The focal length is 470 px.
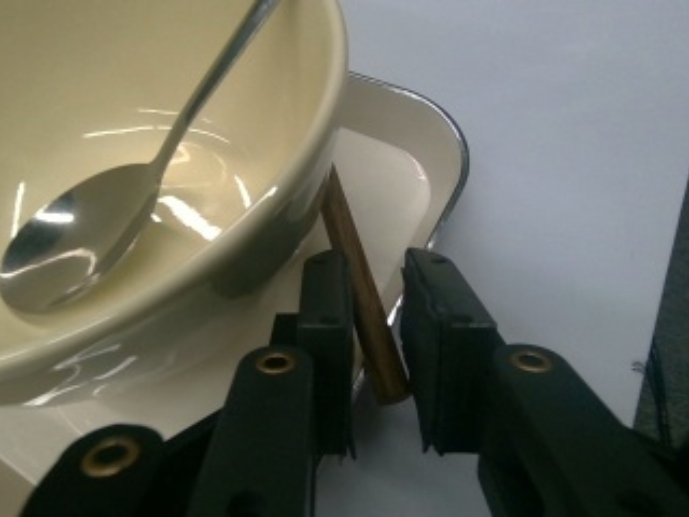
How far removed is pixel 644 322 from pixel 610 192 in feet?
0.15

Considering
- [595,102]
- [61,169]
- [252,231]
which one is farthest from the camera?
[595,102]

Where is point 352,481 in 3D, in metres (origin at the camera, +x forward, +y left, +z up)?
(0.111, -0.002, -0.053)

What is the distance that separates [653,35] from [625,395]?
0.15m

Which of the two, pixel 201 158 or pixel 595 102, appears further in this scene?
pixel 595 102

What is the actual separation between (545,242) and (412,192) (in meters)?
0.04

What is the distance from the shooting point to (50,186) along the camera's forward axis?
0.14m

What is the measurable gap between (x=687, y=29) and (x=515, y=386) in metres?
0.20

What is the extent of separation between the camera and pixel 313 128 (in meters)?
0.07

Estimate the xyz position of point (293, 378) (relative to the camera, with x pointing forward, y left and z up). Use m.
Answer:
(0.066, 0.007, -0.017)

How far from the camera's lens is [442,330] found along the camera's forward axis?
75mm

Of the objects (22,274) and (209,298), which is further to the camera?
(22,274)

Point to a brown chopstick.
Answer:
[362, 291]

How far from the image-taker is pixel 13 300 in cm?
11.8

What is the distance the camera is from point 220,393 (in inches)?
4.75

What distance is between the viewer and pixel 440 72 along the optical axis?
7.16 inches

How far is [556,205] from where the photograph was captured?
150mm

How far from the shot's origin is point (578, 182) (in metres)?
0.15
